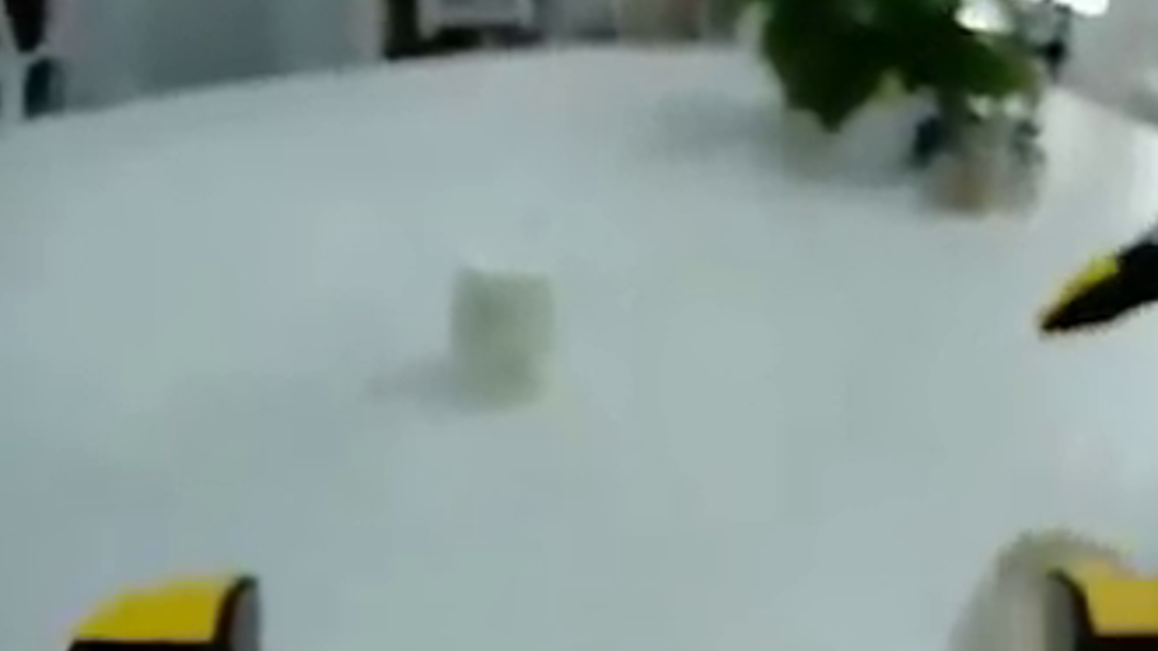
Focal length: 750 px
**Question:** Tell me how far into the scene the potted plant sits, measured from the camera.
**Answer:** 75.4 centimetres

**Question:** How wide is the white paper cup @ (505, 306), for grasping purposes?
**Answer:** 5.6 centimetres

**Question:** Checking: how far is the white paper cup @ (505, 306) from my camera right now?
**Answer:** 40.6 centimetres

